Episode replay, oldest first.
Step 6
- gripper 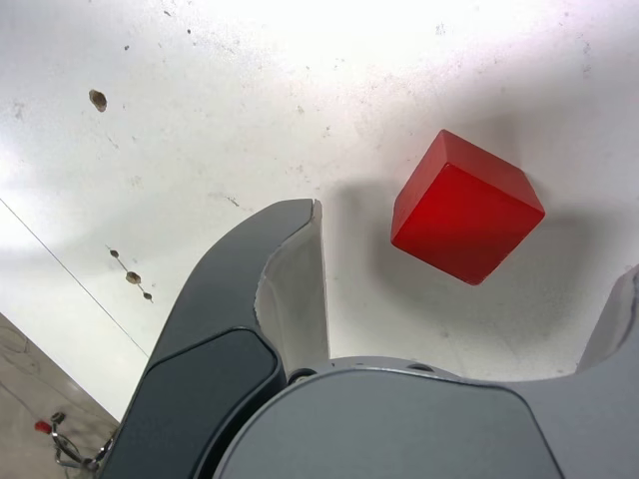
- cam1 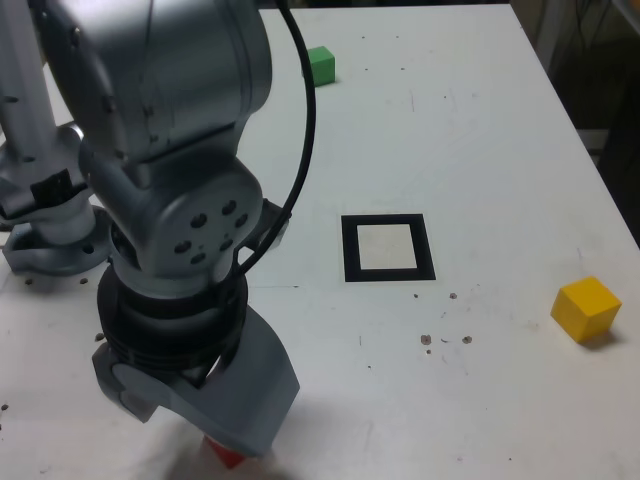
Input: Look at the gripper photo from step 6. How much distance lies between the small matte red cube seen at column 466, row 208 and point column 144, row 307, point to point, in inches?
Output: roughly 9.1 inches
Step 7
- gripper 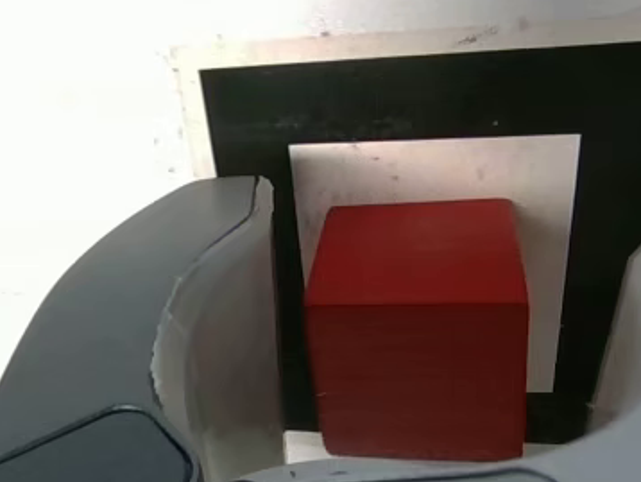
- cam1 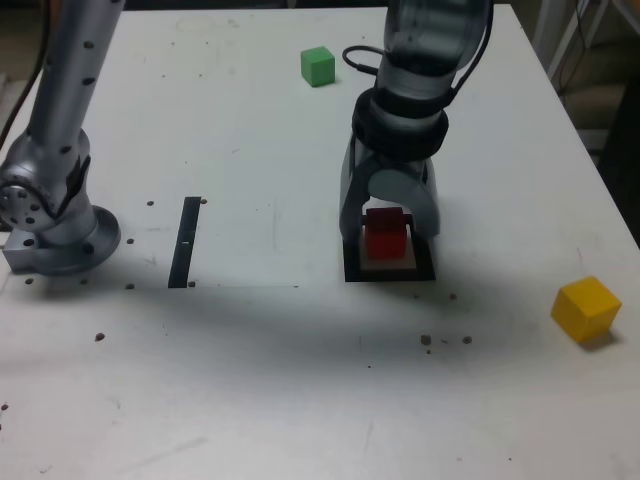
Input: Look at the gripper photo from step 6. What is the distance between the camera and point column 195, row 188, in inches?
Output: roughly 8.3 inches
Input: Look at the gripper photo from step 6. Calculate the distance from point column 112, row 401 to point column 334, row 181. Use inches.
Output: roughly 12.7 inches
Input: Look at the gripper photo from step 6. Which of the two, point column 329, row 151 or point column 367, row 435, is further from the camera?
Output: point column 329, row 151
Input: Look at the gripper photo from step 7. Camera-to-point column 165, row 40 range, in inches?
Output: roughly 5.9 inches
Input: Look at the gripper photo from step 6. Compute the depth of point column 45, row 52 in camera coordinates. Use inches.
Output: roughly 7.4 inches
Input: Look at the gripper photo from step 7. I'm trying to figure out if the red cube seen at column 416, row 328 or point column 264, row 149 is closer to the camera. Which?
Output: the red cube seen at column 416, row 328
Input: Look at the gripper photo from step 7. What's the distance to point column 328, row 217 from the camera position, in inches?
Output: roughly 6.2 inches
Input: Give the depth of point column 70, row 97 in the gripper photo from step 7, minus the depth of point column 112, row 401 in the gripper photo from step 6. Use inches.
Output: -8.1 inches
